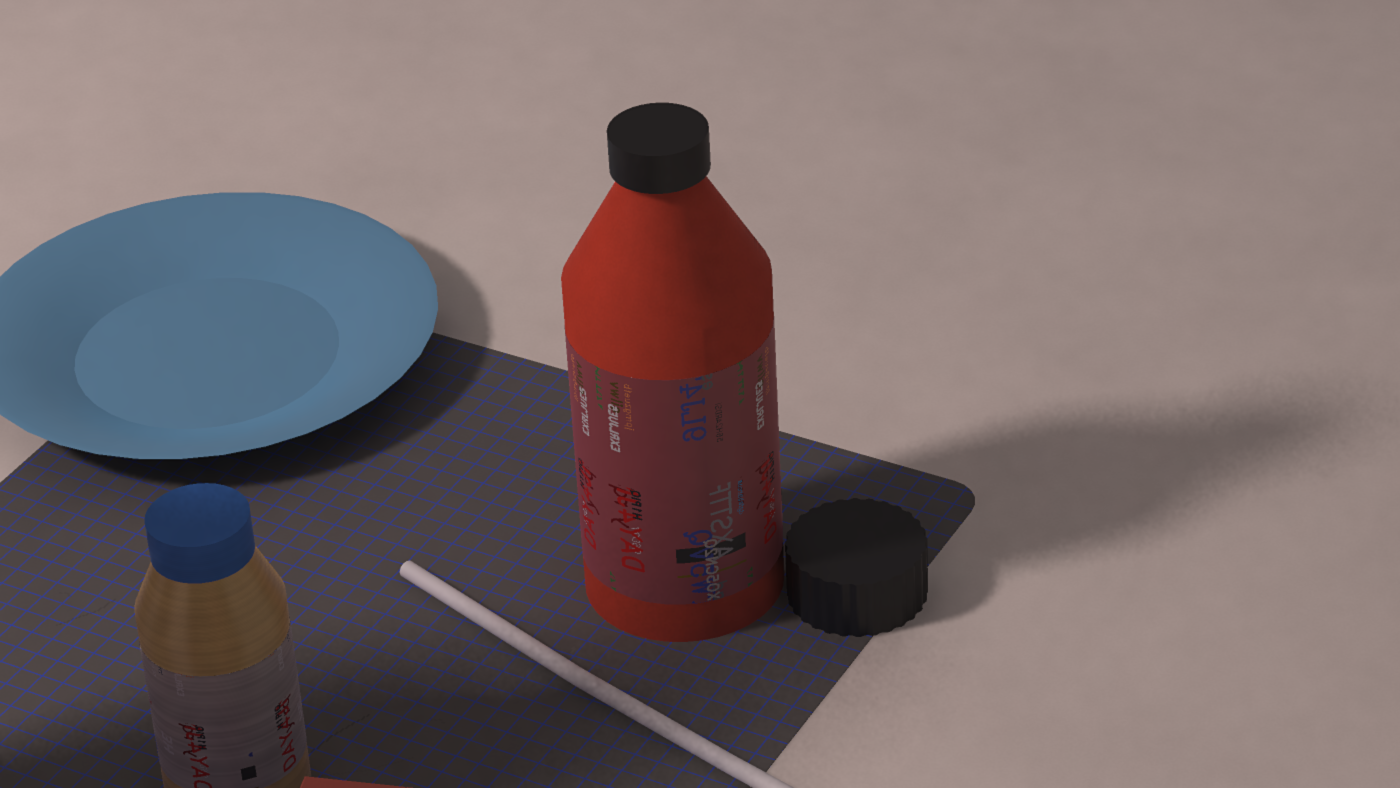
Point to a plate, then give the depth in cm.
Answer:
[208,324], 133.0 cm

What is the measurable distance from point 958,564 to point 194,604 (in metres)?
0.262

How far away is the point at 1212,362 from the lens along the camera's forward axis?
129.2 centimetres

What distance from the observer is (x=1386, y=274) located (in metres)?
1.330

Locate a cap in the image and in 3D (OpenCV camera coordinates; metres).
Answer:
(856, 567), at (0.048, 0.054, 1.175)

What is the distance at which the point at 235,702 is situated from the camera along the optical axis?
109.0 centimetres

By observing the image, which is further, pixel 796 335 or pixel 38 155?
pixel 38 155

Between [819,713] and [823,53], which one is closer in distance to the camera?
[819,713]

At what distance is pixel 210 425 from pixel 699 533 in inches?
8.20

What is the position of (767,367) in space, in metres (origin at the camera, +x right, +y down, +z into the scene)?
(0.020, -0.008, 1.144)

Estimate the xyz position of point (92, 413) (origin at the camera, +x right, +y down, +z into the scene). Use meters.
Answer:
(-0.206, 0.007, 1.284)

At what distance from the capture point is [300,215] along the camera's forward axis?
4.474 ft

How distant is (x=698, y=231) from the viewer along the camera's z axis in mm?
1113

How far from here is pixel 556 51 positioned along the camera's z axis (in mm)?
1483

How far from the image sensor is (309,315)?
4.369 ft

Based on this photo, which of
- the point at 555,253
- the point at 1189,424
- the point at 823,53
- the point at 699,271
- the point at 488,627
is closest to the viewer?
the point at 699,271

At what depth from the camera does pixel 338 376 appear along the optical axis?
129.4cm

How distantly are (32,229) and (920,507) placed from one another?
1.211 ft
